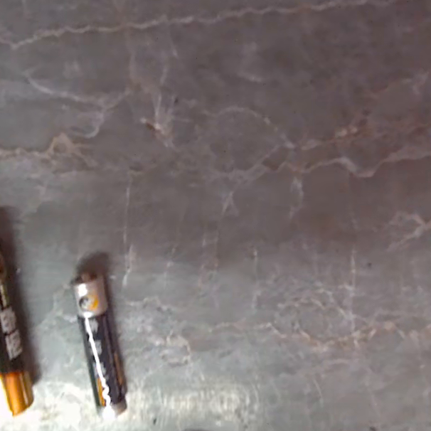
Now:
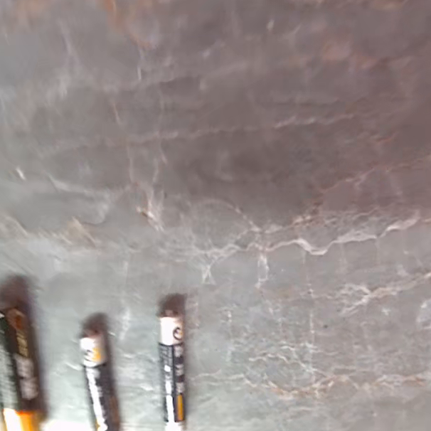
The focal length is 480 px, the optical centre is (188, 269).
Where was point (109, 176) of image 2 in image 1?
[104, 75]
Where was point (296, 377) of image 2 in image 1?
[333, 325]
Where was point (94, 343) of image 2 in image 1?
[90, 289]
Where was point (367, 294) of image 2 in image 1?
[420, 225]
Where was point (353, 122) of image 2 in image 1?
[414, 4]
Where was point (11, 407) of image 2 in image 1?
out of view
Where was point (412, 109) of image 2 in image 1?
out of view
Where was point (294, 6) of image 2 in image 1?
out of view
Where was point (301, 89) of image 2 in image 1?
out of view
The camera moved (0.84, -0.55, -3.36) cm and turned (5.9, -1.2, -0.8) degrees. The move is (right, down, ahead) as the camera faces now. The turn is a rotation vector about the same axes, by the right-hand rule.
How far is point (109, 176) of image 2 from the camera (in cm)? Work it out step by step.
Match in image 1: (104, 75)
Lens distortion: small, but non-square pixels can throw off triangulation
Estimated depth ≈ 17.2 cm
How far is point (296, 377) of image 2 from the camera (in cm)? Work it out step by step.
Match in image 1: (333, 325)
Lens distortion: small, but non-square pixels can throw off triangulation
Estimated depth ≈ 19.1 cm
